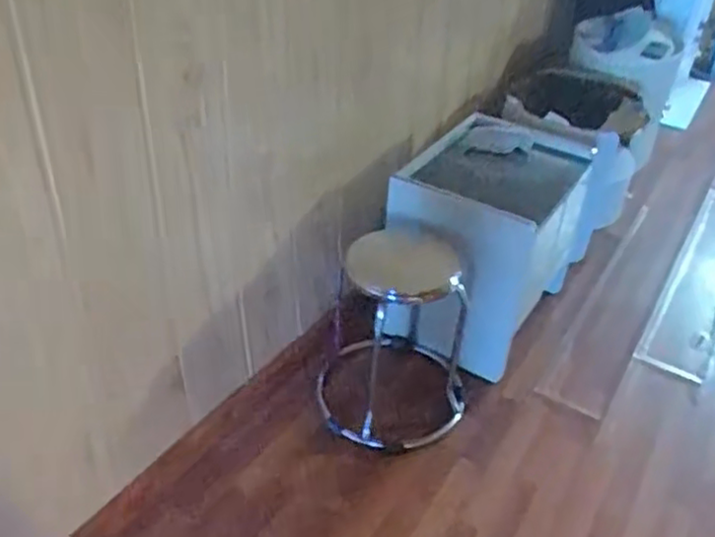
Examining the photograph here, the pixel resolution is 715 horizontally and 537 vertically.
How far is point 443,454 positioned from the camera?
1.667 metres

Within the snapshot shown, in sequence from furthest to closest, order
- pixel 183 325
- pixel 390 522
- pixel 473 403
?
pixel 473 403 > pixel 183 325 > pixel 390 522

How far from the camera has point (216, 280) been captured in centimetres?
170.1

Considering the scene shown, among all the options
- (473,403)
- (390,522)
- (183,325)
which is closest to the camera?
(390,522)

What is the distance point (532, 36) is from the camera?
256.9 cm

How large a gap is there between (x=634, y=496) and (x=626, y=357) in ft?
1.448

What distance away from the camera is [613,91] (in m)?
2.712

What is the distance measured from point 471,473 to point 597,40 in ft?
6.065

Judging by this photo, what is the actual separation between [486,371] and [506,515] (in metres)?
0.437

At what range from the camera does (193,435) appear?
166.9 centimetres

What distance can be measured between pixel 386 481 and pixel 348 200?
0.657 m

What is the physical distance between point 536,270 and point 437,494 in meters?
0.604

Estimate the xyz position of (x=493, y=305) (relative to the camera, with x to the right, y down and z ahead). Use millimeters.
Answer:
(341, 93, 1760)

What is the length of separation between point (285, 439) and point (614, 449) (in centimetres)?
79.8

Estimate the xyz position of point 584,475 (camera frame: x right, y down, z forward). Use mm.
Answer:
(539, 492, 1660)

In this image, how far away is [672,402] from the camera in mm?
1822

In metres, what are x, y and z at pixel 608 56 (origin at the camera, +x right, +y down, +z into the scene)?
(0.951, -0.801, 2.635)

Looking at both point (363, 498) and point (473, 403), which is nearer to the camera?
point (363, 498)

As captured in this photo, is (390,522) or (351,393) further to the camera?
(351,393)

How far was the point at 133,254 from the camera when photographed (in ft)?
5.405

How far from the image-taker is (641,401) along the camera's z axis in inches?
71.03

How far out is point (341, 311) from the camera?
178.4 cm

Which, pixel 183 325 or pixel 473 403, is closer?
pixel 183 325
